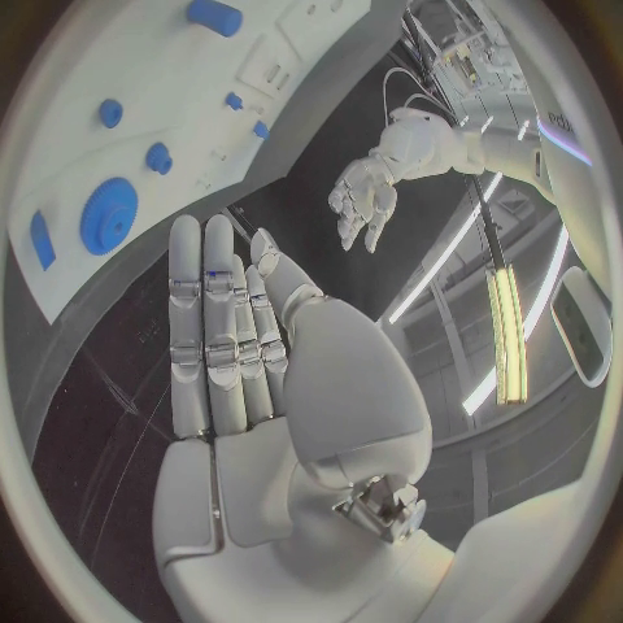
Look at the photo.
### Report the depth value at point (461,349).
The depth is 165.6 centimetres.

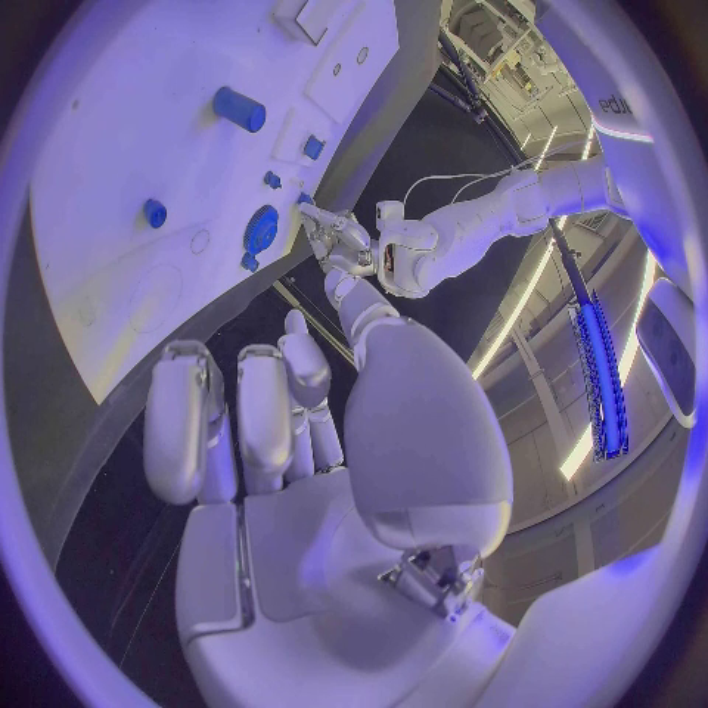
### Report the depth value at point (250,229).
The depth is 21.8 centimetres.

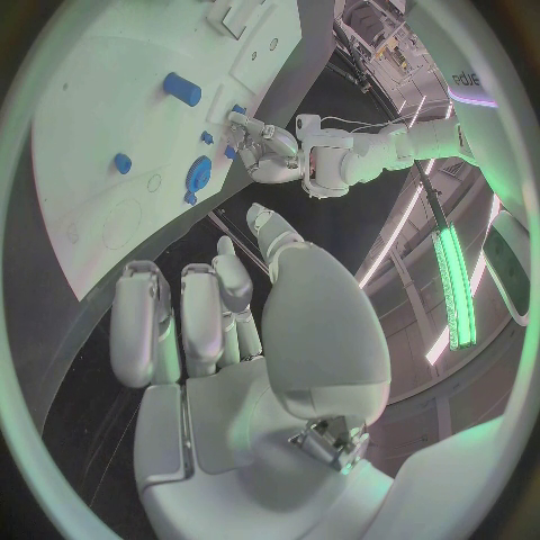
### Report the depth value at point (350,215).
The depth is 110.1 centimetres.

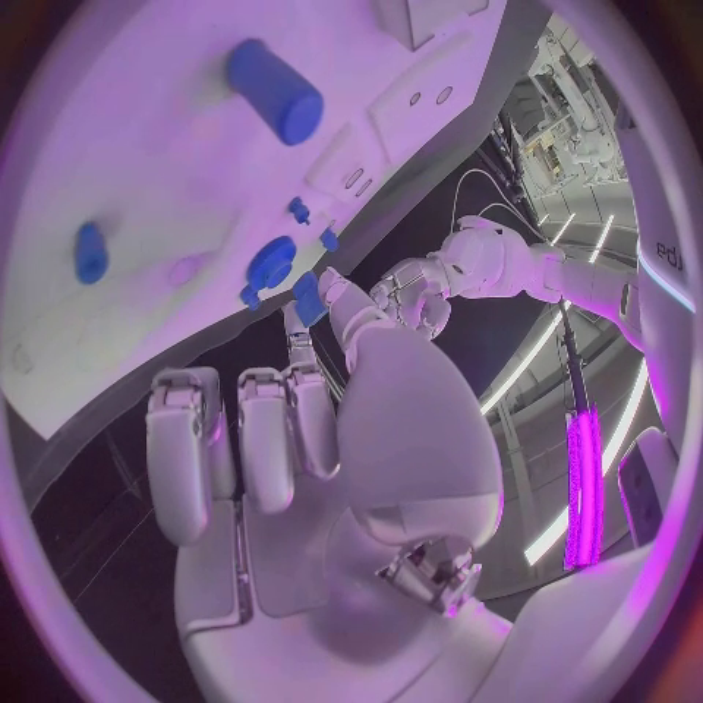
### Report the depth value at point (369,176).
The depth is 19.2 centimetres.

